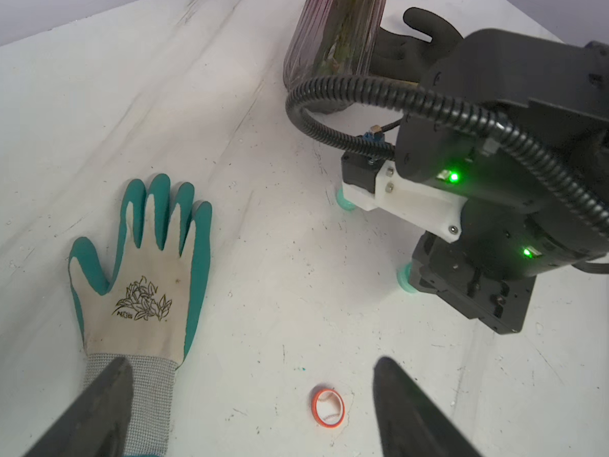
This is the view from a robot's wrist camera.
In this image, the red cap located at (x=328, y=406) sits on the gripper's right.
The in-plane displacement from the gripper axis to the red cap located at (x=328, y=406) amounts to 2.3 in right and 7.6 in down.
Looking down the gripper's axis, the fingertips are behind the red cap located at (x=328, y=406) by 4.4 in.
